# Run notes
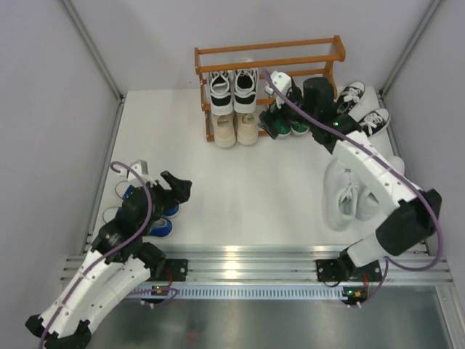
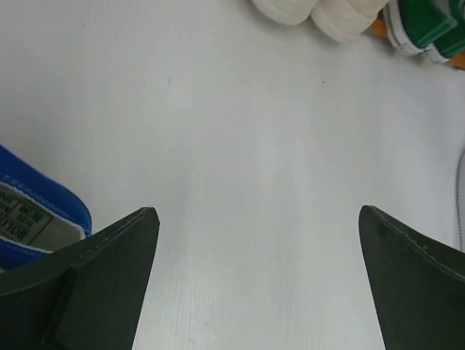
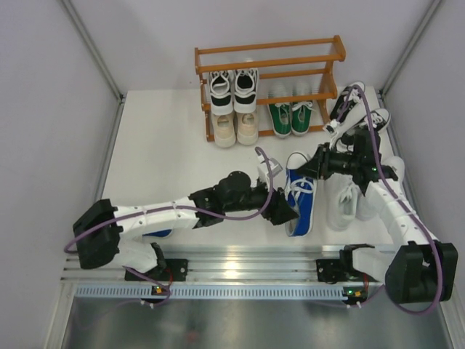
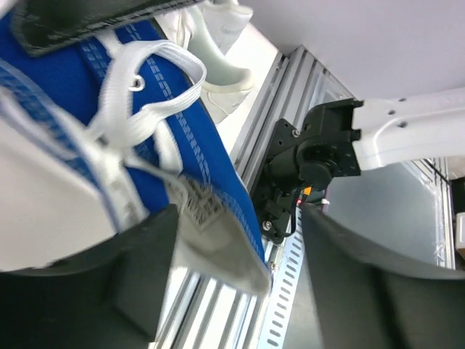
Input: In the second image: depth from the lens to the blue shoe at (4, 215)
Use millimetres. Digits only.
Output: 261
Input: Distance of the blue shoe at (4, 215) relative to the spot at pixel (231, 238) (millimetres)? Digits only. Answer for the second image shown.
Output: 184
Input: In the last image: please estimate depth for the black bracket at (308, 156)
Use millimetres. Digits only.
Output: 321
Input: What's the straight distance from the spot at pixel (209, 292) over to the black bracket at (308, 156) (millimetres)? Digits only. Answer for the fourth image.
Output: 192
